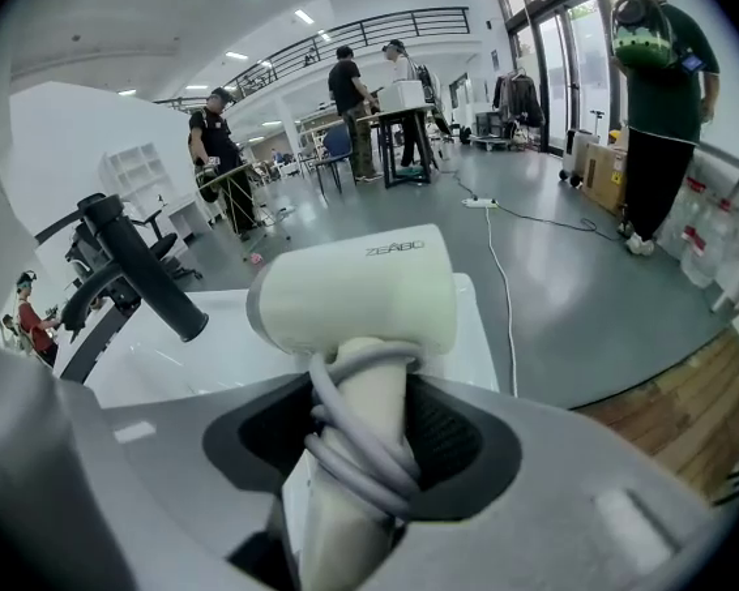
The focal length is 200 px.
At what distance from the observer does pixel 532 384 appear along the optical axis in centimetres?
46.0

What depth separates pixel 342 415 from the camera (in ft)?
0.234

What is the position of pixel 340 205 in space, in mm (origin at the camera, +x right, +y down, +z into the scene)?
(-290, -894, 1813)

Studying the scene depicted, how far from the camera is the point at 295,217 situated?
6.117 feet

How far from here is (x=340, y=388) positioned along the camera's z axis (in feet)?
0.256

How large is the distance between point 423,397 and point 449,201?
63.83 inches

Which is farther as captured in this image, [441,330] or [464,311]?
[464,311]

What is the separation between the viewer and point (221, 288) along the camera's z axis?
1.191 meters

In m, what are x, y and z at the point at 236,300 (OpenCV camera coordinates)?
(-0.153, 0.009, 0.202)

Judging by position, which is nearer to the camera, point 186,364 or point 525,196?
point 186,364

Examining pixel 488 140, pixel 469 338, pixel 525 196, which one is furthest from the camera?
pixel 488 140

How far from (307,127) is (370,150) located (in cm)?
431.4

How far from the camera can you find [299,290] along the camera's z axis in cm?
8.3

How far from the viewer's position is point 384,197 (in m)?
1.704

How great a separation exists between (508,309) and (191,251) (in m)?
3.475

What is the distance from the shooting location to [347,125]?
188.4cm

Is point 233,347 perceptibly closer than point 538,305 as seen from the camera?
Yes

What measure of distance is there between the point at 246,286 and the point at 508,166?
304.8cm

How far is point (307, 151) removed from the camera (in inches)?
154.29

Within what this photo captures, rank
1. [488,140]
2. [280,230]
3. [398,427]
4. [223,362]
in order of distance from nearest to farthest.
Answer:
[398,427], [223,362], [280,230], [488,140]

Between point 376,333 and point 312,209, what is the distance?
214.0 cm

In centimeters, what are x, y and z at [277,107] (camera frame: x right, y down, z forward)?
(-233.7, -477.6, 342.2)

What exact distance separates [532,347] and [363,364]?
706 mm
